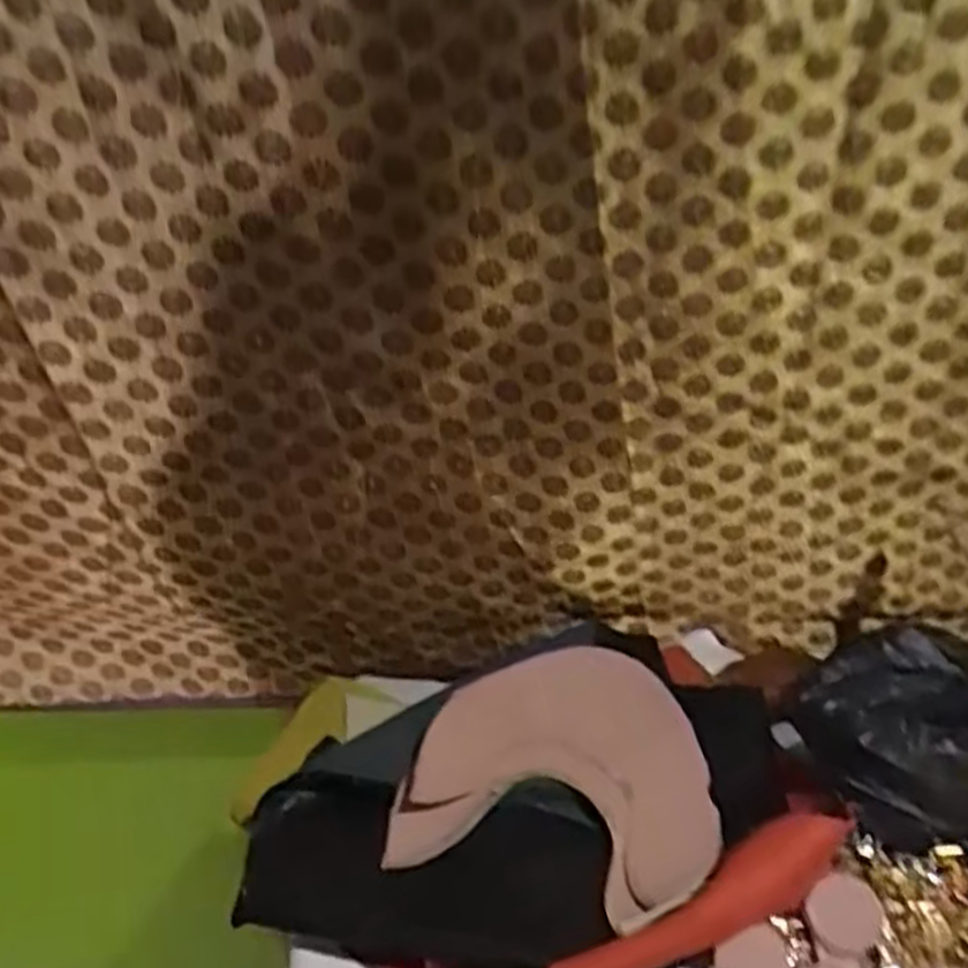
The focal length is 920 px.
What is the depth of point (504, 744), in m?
0.486
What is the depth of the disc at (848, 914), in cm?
44.8
